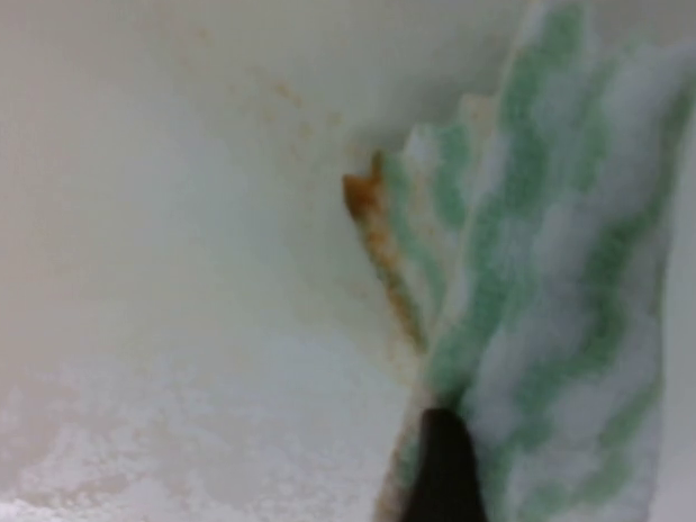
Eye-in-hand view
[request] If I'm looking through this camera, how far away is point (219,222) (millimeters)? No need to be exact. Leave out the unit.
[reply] 187
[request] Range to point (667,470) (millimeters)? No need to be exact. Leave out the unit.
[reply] 191
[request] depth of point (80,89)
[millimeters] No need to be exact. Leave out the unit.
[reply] 179
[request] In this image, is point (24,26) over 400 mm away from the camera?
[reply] No
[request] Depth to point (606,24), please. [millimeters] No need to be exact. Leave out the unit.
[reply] 166
